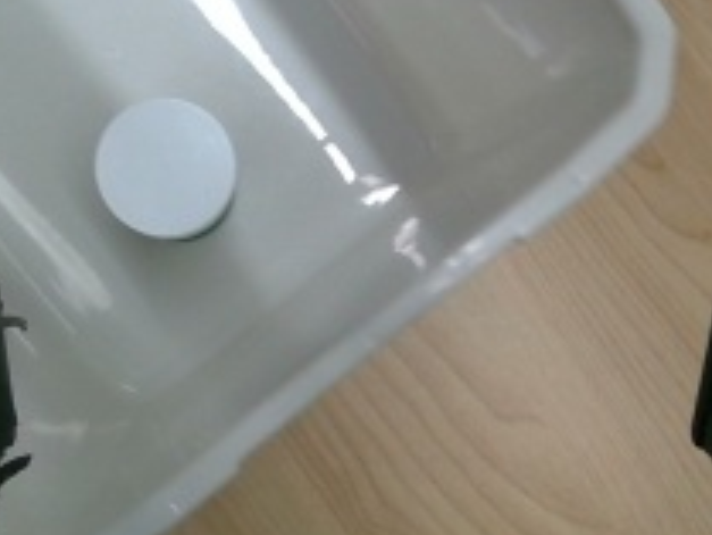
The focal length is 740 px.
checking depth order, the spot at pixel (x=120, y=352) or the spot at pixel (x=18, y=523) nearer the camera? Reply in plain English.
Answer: The spot at pixel (x=18, y=523).
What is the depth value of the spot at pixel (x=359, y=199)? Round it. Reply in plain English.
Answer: Somewhere near 0.27 m.
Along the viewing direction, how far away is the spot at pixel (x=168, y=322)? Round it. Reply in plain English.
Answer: Depth: 0.26 m.
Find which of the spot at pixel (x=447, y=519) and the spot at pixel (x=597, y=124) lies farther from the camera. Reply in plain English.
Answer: It's the spot at pixel (x=447, y=519).
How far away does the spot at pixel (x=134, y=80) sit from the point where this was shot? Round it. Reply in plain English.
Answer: 0.26 m, roughly.
